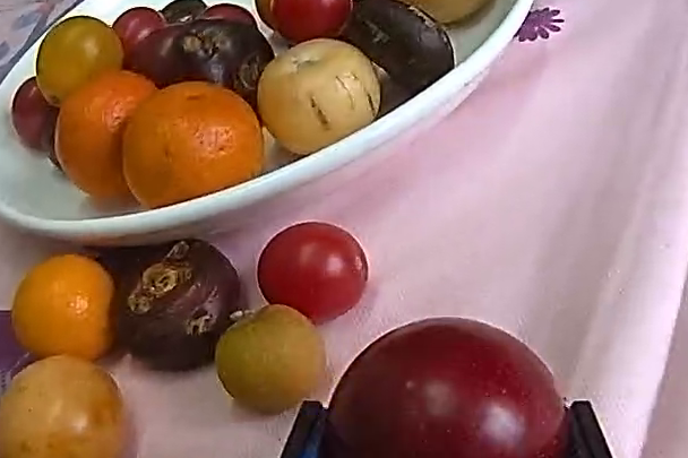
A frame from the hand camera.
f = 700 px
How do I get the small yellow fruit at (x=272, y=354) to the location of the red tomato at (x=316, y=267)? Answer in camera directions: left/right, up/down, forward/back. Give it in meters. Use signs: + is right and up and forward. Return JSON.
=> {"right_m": 0.010, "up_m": 0.022, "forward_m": 0.011}
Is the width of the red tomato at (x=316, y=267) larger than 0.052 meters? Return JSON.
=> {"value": false}
